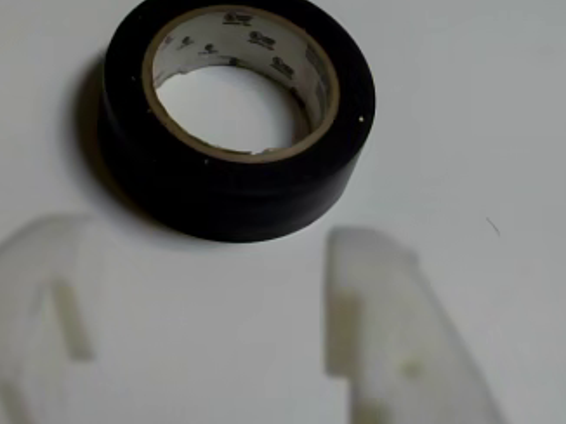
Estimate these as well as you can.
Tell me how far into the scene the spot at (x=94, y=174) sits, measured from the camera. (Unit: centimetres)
25.2 centimetres, roughly.
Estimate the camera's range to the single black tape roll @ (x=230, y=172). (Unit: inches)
Estimated at 8.6 inches.
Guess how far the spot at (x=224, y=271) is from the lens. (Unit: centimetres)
The camera is 25.4 centimetres from the spot at (x=224, y=271).
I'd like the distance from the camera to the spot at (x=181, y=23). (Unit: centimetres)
That's 23.3 centimetres.
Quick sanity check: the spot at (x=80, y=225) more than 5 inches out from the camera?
Yep
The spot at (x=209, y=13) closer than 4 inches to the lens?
Nope
